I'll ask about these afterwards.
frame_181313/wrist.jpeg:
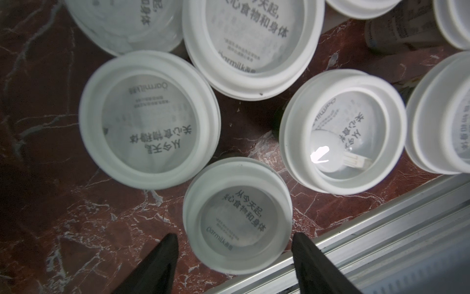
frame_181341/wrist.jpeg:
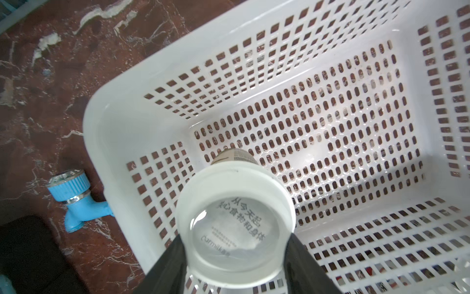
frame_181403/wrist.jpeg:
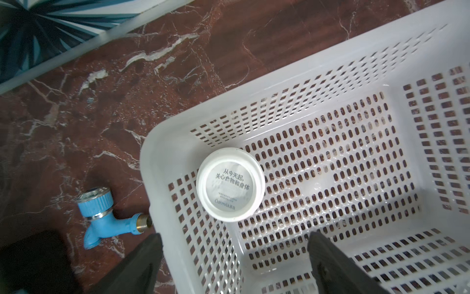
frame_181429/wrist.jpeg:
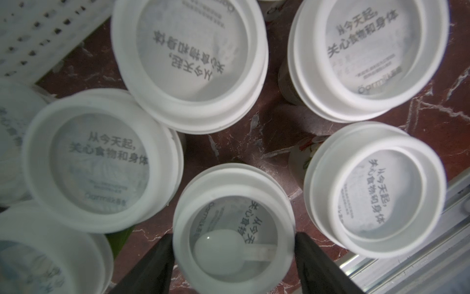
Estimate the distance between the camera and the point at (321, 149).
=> 96 millimeters
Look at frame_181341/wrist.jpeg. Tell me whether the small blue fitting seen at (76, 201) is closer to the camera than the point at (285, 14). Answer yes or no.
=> no
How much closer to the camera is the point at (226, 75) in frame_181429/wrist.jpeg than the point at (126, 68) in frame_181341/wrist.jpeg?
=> 129 millimeters
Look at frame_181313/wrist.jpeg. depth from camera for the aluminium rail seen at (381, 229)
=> 204 millimeters
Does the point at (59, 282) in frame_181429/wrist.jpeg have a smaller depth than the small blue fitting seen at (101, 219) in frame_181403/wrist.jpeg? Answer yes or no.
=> yes
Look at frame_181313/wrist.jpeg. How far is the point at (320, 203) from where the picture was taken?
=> 191 millimeters
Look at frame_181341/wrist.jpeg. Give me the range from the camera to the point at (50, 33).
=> 213 millimeters
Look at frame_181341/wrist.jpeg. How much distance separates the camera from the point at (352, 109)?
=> 203 millimeters
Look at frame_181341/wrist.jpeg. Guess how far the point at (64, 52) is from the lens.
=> 216 millimeters
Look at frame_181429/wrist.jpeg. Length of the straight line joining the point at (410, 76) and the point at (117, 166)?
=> 159 millimeters
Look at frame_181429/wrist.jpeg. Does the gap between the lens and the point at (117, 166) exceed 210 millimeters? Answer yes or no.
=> no
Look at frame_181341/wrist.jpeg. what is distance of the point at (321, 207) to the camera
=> 222 millimeters
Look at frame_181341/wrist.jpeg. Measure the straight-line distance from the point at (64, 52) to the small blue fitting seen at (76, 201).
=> 185 millimeters
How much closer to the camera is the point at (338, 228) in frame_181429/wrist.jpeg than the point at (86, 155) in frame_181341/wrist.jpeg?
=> 151 millimeters
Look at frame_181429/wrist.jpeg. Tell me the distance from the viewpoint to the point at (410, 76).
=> 82 millimeters
